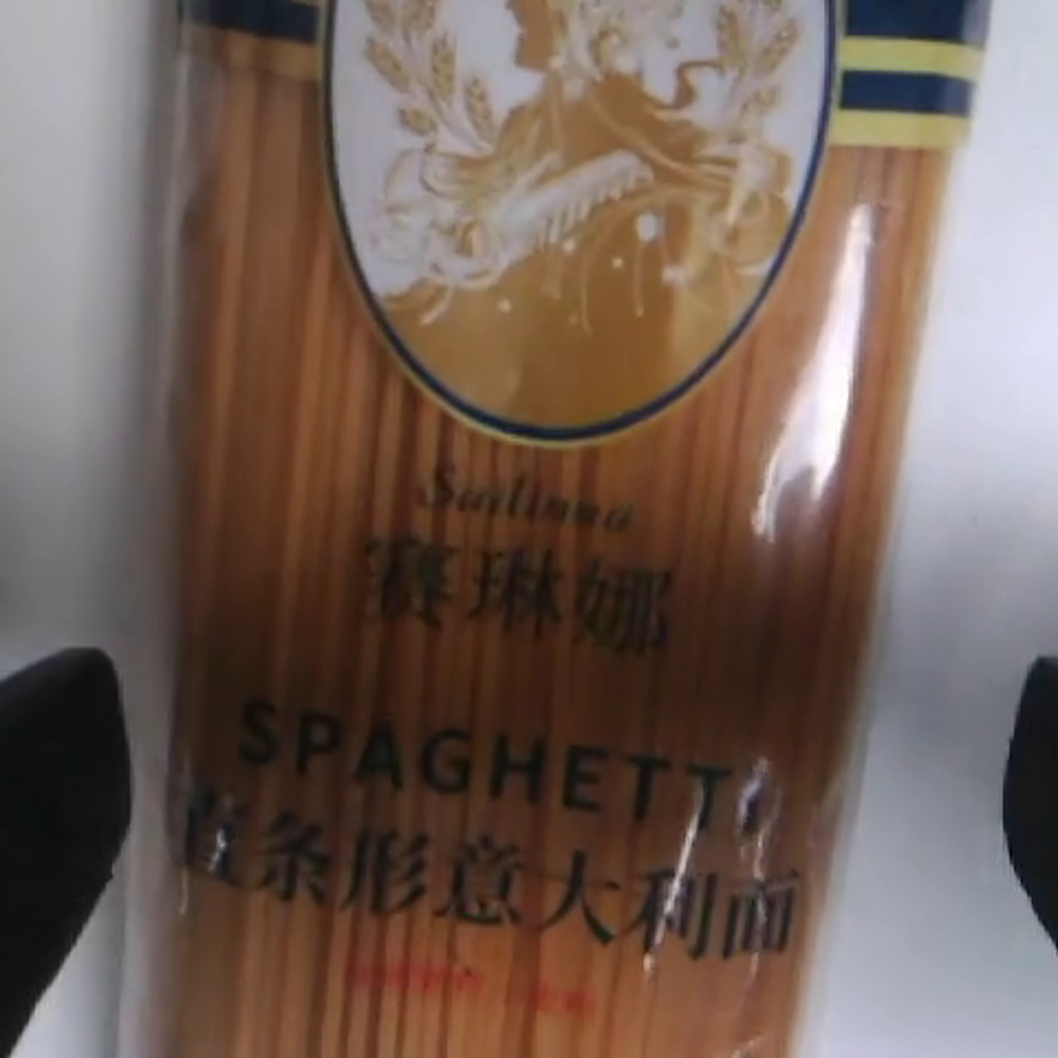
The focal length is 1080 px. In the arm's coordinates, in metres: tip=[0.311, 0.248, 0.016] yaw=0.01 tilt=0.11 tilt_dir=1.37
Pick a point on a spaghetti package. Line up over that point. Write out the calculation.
Spaghetti package: at (552, 285)
Where the gripper would land: (565, 769)
Offset right in the picture: about -0.002 m
Offset up in the picture: about 0.054 m
Picture right, in the arm's axes = (cos(yaw), sin(yaw)) = (cos(0.01), sin(0.01)) = (1.000, 0.010)
Picture up, in the arm's axes = (-sin(yaw), cos(yaw)) = (-0.010, 1.000)
Move = offset right * picture right + offset up * picture up = -0.002 * (1.000, 0.010) + 0.054 * (-0.010, 1.000) = (-0.003, 0.054) m
New position = tip + move = (0.311, 0.248) + (-0.003, 0.054) = (0.308, 0.302) m
Length of the move = sqrt((-0.003)^2 + 0.054^2) = 0.054 m
Lined up before moving (within 0.02 m)? 0.054 >= 0.02, so no
